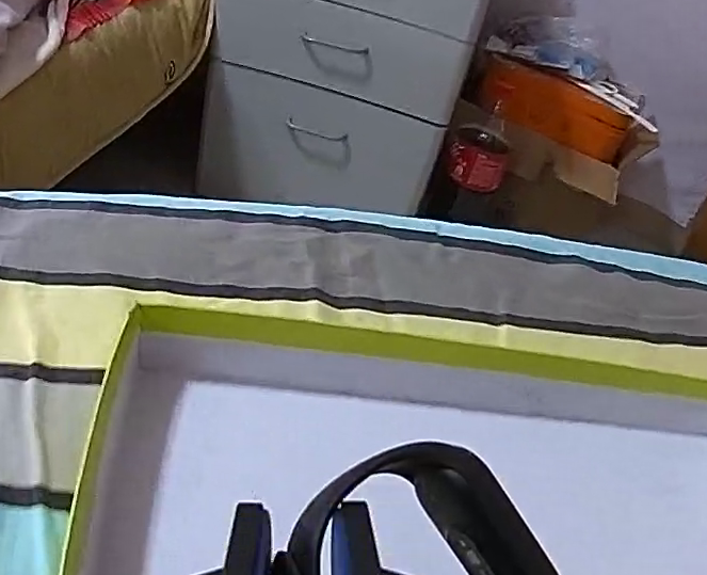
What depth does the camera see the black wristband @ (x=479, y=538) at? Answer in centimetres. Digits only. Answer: 12.8
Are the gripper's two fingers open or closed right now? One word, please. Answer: Open
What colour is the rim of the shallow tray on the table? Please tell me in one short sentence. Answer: The rim is lime green.
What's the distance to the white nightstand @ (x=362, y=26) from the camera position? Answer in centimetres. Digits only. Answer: 90.4
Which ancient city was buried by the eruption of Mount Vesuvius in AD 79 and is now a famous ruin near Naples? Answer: Pompeii
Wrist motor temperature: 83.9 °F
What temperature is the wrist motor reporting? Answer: 83.9 °F
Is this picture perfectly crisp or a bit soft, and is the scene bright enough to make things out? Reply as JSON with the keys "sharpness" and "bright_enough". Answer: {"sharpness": "a bit soft", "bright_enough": true}
